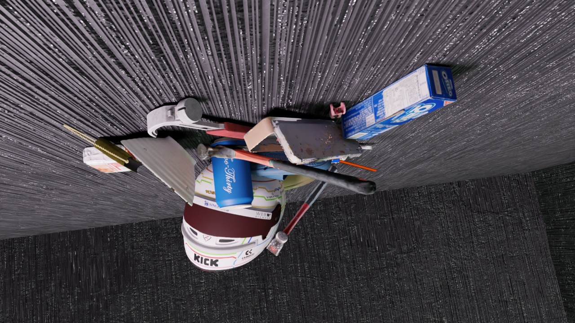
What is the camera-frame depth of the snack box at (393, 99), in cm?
69.4
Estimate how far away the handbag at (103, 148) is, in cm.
69.3
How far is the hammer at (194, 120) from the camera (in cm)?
74.6
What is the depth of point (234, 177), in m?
0.83
